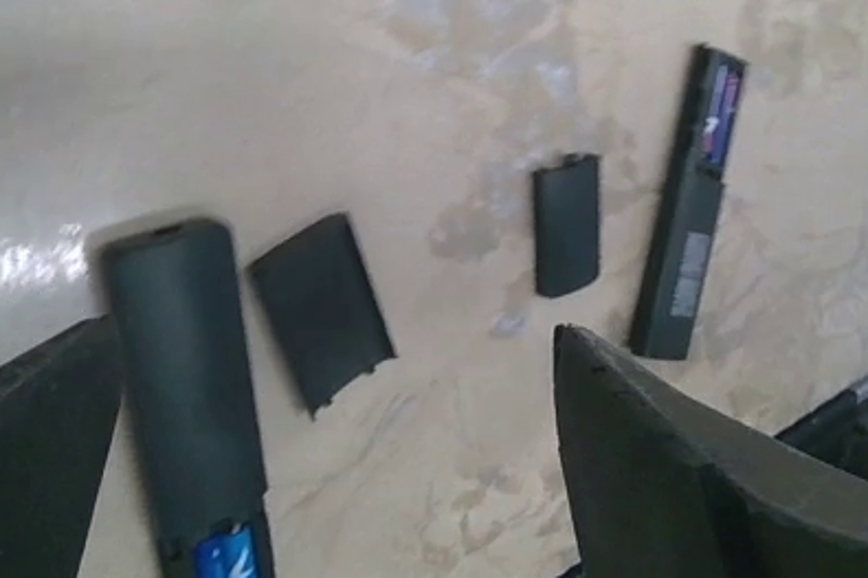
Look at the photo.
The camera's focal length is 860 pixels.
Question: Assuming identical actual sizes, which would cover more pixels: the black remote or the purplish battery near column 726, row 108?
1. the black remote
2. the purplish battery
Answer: 1

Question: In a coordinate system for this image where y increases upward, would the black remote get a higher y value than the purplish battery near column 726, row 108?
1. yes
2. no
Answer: 2

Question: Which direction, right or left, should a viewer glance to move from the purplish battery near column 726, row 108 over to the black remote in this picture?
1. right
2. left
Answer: 2

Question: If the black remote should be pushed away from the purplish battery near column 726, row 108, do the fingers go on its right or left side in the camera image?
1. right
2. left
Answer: 1

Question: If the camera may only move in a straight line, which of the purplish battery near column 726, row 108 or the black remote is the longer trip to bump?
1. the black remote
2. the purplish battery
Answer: 2

